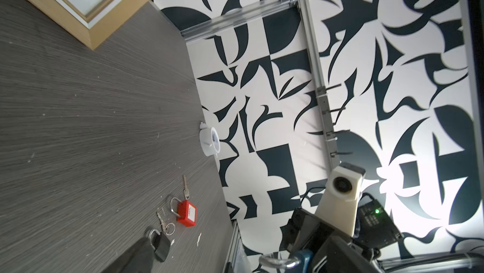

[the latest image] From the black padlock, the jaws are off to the right as seen in the photo.
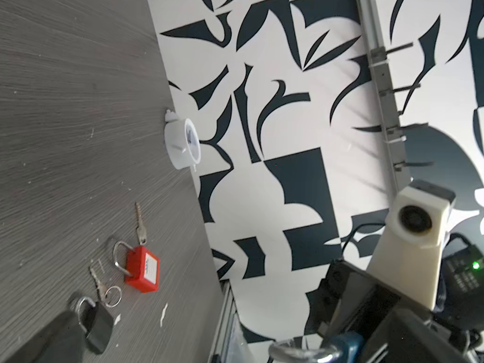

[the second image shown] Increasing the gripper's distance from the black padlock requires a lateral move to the right.
